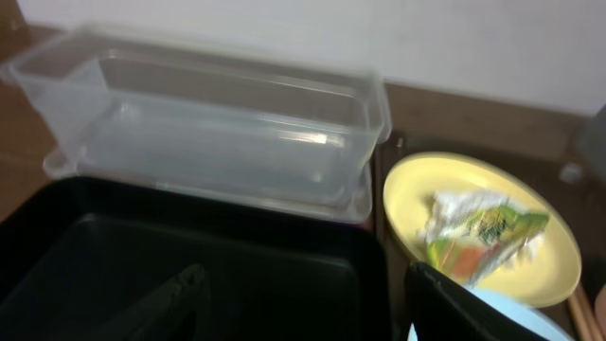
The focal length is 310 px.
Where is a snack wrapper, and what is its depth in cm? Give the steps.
Location: (483, 232)
Opposite edges: (428, 221), (533, 255)
Apparent span = √((533 − 428)² + (255 − 221)²) = 110 px
Physical span ≈ 10.1 cm
Depth = focal length × physical span / apparent span = 310 × 10.1 / 110 = 28.5 cm
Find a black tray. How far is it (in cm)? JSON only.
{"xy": [101, 237], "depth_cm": 25.3}
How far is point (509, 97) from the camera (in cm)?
58.0
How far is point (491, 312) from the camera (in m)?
0.063
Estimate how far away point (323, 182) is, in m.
0.297
